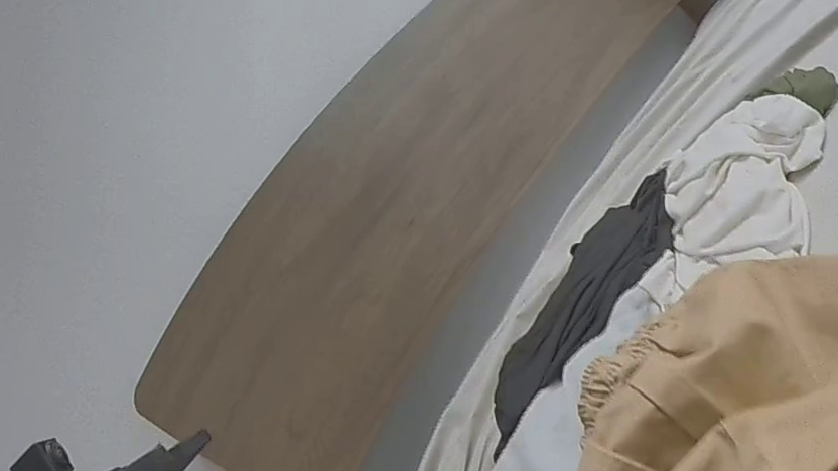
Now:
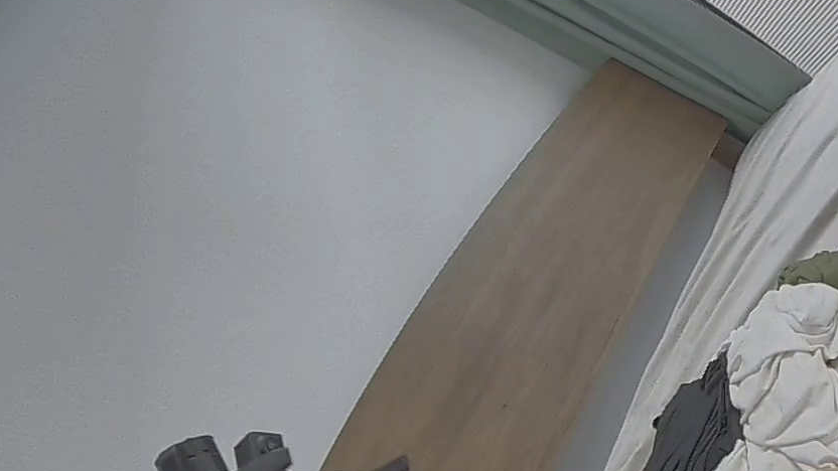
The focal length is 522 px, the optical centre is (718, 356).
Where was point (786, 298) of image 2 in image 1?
[745, 111]
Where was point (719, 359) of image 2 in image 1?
[658, 173]
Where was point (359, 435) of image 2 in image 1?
[247, 237]
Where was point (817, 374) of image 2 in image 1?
[772, 181]
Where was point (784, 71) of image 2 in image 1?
out of view
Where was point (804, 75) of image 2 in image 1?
out of view
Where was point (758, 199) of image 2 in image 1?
[726, 43]
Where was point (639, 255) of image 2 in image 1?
[584, 85]
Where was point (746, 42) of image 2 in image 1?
out of view
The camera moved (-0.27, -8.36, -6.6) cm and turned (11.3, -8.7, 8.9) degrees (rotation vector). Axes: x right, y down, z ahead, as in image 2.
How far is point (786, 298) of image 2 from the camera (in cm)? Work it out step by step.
Match in image 1: (745, 111)
Lens distortion: too large to triangulate
Estimated depth ≈ 57.6 cm
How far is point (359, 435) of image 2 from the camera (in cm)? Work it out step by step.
Match in image 1: (247, 237)
Lens distortion: too large to triangulate
Estimated depth ≈ 84.7 cm
